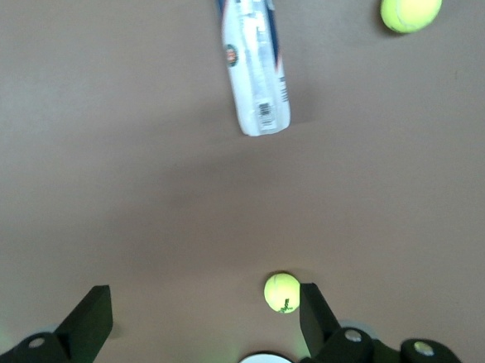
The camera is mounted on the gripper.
For alignment with the can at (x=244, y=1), how should the TCP move across and up or down in its own frame? No need to be exact. 35 millimetres right, 248 millimetres up
would 400 millimetres of forward travel leave the gripper short of the can
(yes/no) no
